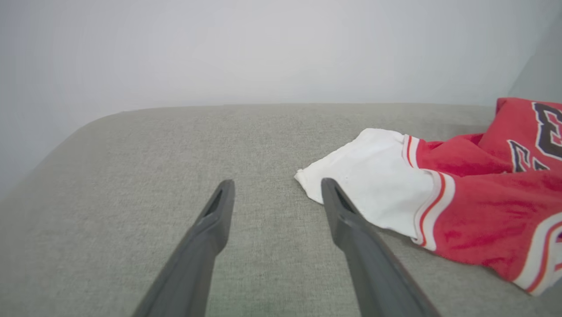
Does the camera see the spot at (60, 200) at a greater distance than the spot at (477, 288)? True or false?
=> true
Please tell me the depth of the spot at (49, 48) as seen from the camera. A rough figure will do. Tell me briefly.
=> Roughly 16 inches.
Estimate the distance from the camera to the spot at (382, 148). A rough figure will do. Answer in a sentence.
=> Its depth is about 9 inches.
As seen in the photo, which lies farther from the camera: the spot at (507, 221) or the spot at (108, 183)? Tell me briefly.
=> Probably the spot at (108, 183).
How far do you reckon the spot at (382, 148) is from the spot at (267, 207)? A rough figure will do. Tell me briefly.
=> Roughly 6 inches in a straight line.
